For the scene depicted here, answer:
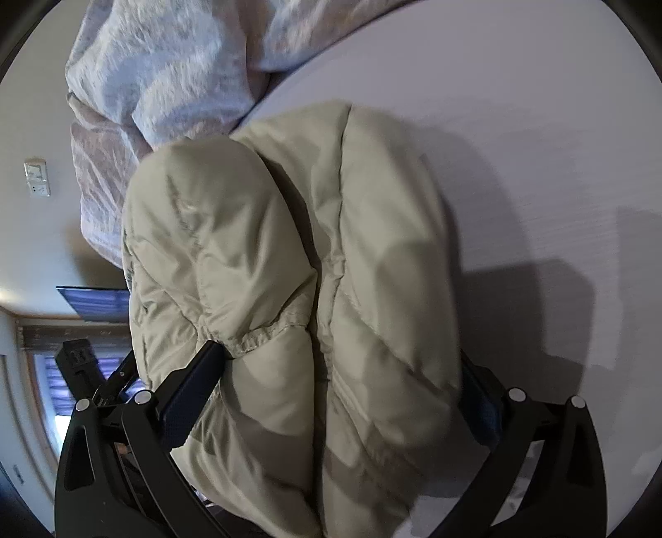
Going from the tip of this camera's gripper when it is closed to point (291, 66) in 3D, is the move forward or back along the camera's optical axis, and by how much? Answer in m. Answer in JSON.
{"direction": "forward", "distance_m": 0.061}

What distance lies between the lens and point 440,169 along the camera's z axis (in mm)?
109

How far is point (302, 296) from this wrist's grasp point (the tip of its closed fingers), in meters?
0.038

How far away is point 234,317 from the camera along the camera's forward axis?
0.319 ft

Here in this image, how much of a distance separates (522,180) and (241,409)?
0.155 metres

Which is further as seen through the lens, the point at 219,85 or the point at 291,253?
the point at 219,85

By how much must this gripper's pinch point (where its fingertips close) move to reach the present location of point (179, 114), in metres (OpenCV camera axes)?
(-0.179, -0.224, 0.087)

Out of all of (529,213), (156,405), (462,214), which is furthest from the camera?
(462,214)

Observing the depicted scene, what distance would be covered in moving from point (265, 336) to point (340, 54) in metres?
0.210

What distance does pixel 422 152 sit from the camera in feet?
0.378

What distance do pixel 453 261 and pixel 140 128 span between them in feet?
1.213

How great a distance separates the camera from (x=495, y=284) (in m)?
0.094

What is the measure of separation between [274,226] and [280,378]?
0.198 ft

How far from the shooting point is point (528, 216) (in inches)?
3.27

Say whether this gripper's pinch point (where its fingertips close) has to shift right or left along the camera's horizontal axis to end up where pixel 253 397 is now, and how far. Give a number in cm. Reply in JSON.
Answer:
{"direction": "left", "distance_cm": 3.3}

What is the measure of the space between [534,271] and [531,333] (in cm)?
2.6

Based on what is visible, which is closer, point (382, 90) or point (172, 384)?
point (172, 384)

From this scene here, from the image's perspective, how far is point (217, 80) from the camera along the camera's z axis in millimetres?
189

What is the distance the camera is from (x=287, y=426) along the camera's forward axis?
0.283 feet

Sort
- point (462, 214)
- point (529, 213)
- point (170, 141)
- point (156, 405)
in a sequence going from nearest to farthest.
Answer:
point (156, 405) → point (529, 213) → point (462, 214) → point (170, 141)

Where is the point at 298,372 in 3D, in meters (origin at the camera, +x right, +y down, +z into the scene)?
(-0.013, 0.038, 0.094)

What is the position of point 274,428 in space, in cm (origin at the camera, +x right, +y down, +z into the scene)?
(-2.2, 6.0, 8.5)

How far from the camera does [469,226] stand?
0.334 ft

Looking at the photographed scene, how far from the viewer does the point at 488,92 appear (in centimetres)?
8.7

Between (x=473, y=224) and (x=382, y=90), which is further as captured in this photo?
(x=382, y=90)

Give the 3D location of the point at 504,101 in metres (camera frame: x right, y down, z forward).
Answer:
(0.084, -0.085, 0.082)

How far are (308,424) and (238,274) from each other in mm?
67
